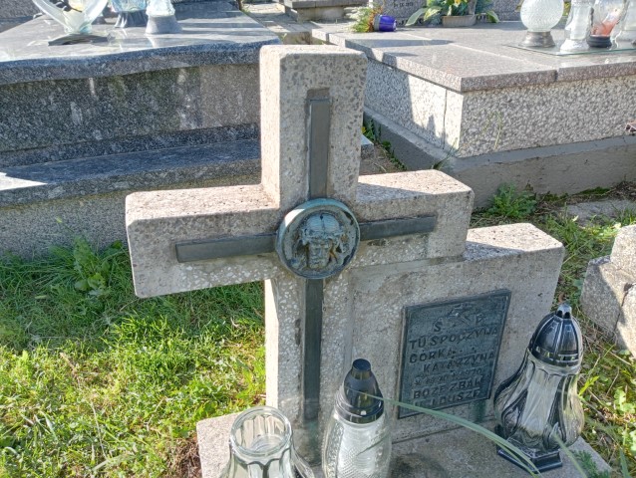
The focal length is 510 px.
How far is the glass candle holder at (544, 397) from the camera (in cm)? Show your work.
Edge pixels: (572, 313), (496, 433)
True size ~ 26.0 cm
Apparent size = sqrt((572 - 496)**2 + (433 - 313)**2) = 142 px
Depth = focal length * true size / apparent size = 510 * 26.0 / 142 = 93.4 cm
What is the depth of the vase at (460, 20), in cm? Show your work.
Edge pixels: (441, 21), (476, 20)
True size ~ 21.3 cm
Apparent size = sqrt((476 - 441)**2 + (21 - 20)**2) = 35 px
Depth = focal length * true size / apparent size = 510 * 21.3 / 35 = 310.4 cm
